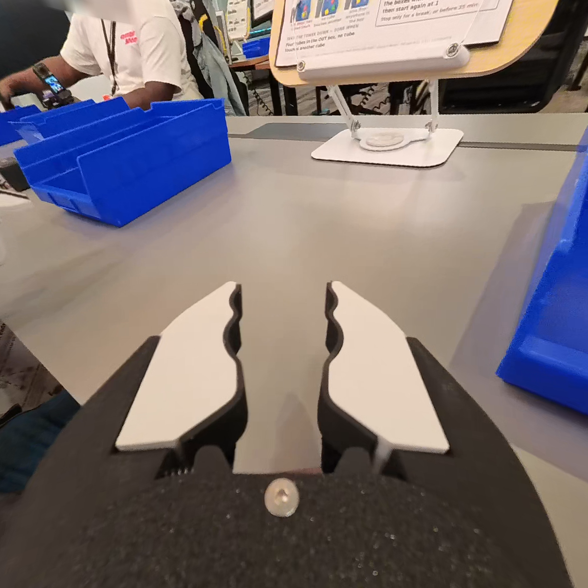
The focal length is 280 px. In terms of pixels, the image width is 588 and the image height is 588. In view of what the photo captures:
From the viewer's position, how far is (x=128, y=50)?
3.593ft

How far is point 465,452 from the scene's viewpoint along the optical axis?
60mm

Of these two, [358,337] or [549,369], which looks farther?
[549,369]

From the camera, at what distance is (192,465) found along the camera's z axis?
0.063 m

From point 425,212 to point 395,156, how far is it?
0.178 metres

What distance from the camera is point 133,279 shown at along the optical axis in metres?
0.316

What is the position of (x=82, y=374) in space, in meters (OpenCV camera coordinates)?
(-0.177, 0.068, 0.225)

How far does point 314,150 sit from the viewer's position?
0.549 m

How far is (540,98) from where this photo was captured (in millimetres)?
1414

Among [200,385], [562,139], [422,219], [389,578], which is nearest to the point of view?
[389,578]

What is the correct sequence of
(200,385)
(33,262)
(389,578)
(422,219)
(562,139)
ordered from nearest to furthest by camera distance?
(389,578), (200,385), (422,219), (33,262), (562,139)

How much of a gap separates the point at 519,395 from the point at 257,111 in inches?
163.03

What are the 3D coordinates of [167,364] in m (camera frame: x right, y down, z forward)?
(-0.037, 0.021, 0.079)

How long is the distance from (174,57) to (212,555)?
4.916ft

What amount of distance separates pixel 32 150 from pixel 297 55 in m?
0.446

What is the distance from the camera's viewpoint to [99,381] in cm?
21.7

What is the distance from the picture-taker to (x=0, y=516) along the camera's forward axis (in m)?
0.235

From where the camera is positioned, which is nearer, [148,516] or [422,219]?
[148,516]

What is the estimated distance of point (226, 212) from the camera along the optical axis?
16.01 inches

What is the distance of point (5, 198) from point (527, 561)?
1.286ft

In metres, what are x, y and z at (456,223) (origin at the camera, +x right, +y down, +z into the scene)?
(0.177, -0.076, 0.312)

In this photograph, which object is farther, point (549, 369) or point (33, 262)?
point (33, 262)

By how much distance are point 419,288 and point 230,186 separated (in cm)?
36.4
